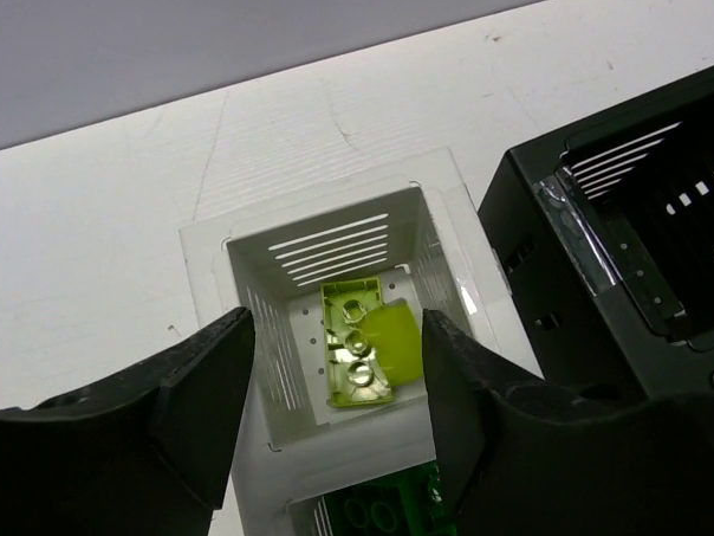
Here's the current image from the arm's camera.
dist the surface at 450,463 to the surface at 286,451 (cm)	6.3
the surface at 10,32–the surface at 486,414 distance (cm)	32.8
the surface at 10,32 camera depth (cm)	26.1
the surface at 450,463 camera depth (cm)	10.6
